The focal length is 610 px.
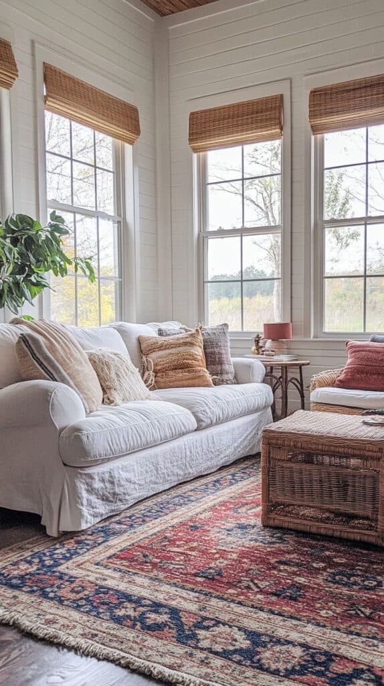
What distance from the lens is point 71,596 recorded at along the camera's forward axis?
2.11 m

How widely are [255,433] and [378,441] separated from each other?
1849mm

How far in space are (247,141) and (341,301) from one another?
5.44ft

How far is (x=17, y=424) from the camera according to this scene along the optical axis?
2.84 meters

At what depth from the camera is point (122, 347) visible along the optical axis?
415cm

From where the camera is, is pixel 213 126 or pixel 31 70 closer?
pixel 31 70

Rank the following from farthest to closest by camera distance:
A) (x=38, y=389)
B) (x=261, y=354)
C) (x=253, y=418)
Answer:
(x=261, y=354), (x=253, y=418), (x=38, y=389)

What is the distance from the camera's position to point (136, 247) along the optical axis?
559cm

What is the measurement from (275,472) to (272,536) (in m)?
0.28

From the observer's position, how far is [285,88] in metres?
5.26

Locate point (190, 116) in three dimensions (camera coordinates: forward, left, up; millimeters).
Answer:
(5719, 16, 2119)

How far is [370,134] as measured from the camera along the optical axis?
4.99 metres

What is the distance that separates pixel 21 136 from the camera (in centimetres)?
428

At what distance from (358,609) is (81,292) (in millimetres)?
3494

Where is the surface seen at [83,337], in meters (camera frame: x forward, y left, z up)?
(3.83, 0.68, 0.03)

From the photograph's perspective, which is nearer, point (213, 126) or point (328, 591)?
point (328, 591)

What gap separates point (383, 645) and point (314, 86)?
4.54 m

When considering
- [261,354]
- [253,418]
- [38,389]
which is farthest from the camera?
[261,354]

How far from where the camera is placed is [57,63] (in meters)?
4.59

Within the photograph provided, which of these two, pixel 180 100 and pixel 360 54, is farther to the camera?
pixel 180 100

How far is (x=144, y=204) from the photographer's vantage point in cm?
574

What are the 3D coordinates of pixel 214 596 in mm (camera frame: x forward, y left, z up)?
(2104, -77, -871)

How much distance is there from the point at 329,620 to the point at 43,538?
1343 millimetres
